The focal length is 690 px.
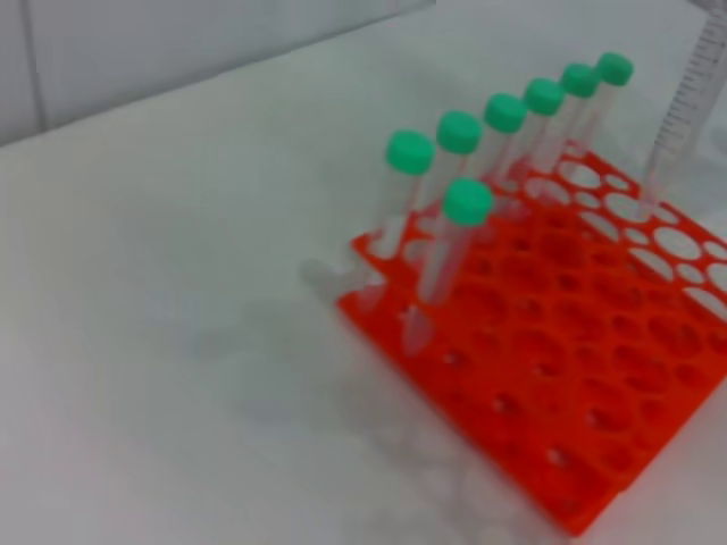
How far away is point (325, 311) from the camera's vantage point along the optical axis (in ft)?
1.249

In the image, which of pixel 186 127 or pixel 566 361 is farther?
pixel 186 127

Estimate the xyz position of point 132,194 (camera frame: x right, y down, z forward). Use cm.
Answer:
(-13.3, -4.8, 41.3)

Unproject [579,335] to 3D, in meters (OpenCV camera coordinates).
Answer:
(0.117, 0.031, 0.363)

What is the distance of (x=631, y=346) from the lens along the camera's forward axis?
35.4cm

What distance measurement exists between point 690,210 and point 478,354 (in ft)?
0.952

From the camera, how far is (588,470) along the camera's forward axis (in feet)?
1.081

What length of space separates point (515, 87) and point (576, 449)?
0.388 meters

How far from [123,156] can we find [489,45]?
0.370 meters

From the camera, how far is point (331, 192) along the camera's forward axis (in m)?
0.453

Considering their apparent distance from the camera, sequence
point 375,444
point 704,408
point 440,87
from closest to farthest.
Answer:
1. point 375,444
2. point 704,408
3. point 440,87

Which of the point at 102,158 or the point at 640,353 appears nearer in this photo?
the point at 640,353

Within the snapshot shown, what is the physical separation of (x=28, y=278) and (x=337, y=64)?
0.313 meters

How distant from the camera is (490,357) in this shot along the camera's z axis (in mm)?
327

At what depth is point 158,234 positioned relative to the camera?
15.55 inches

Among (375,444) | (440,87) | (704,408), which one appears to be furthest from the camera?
(440,87)

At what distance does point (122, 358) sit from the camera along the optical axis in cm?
33.4

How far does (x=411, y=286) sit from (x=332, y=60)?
0.300m

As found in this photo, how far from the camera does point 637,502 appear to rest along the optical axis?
1.110 feet

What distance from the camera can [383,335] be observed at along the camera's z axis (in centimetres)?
36.5

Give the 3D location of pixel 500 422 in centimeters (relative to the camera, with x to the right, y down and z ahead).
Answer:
(7.1, 7.2, 34.1)

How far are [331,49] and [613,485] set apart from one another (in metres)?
0.422
